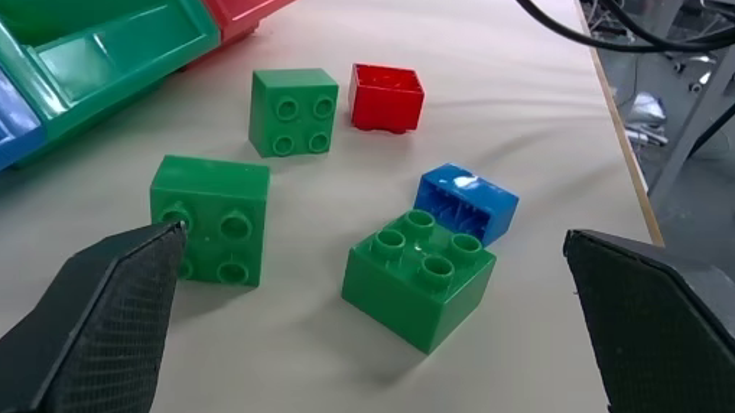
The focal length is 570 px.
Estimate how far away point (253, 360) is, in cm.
15.1
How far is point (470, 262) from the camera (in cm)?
16.5
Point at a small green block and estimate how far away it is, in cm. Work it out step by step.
Location: (293, 101)
Endpoints: (250, 113), (334, 113)
Size in the image = 334 - 250 = 84 px
Actual size ~ 3.5 cm
Distance = focal length * actual size / size in the image = 570 * 3.5 / 84 = 23.8 cm
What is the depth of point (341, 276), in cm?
18.4
